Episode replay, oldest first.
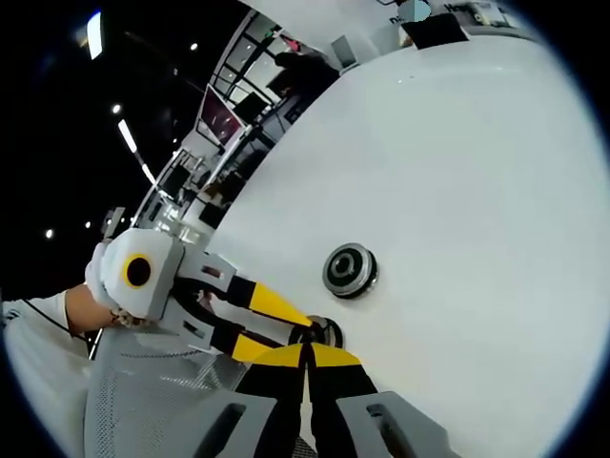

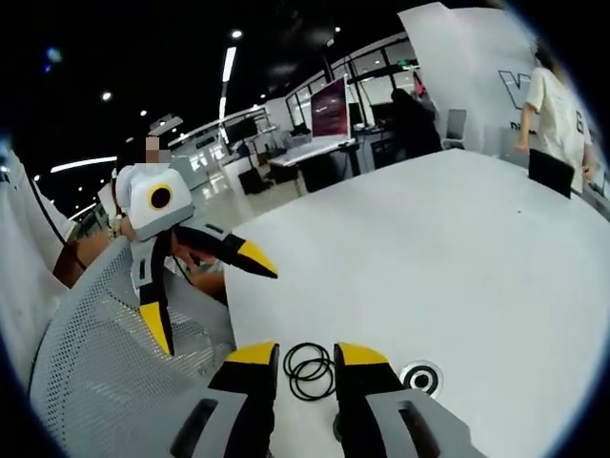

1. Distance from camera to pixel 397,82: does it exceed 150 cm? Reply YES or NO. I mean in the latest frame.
YES
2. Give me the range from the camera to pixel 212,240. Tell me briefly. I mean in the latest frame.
Depth: 19.6 cm.
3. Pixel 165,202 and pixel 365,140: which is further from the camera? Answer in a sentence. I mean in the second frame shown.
Pixel 365,140 sits farther back.
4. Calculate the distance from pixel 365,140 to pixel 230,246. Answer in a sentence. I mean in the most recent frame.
My estimate is 200.6 cm.
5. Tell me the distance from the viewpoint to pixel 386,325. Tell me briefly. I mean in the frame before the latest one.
About 12.1 cm.
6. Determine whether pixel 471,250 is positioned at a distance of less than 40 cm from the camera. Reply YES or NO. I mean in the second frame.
YES
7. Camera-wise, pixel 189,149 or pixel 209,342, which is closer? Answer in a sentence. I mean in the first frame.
It looks like pixel 209,342 is nearer.
